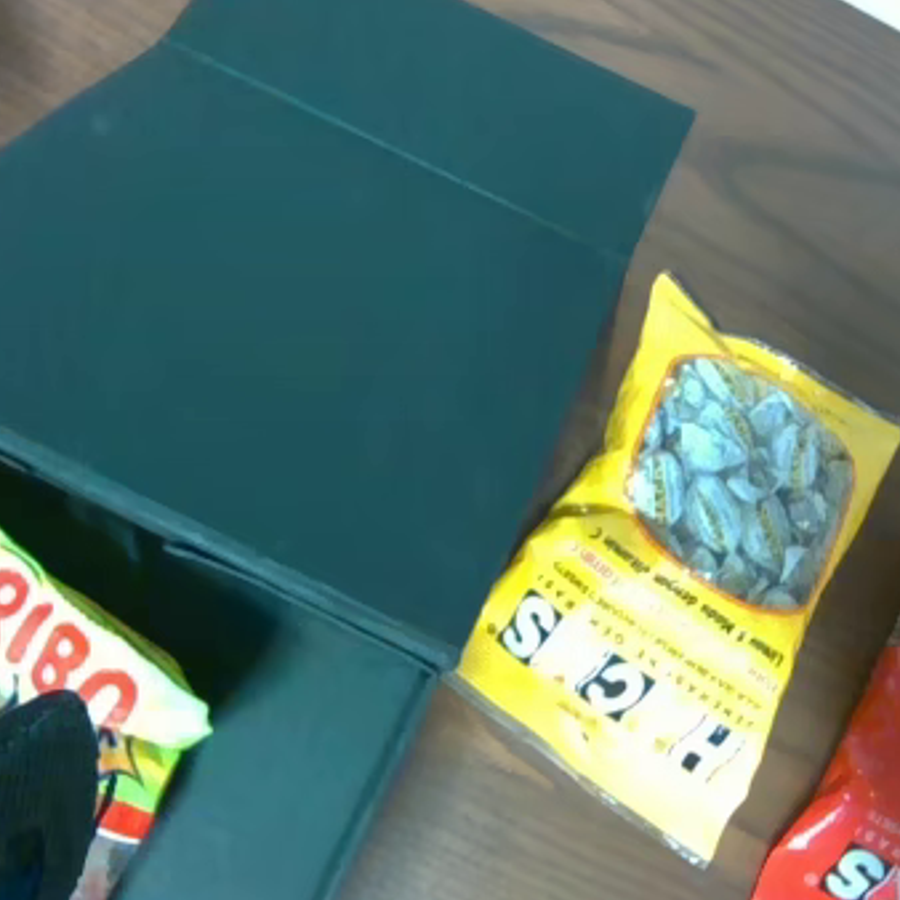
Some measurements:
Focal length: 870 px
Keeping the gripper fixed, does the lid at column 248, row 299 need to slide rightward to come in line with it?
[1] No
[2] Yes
2
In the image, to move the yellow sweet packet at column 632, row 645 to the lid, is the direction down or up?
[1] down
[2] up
2
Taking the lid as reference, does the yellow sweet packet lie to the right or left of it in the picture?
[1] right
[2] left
1
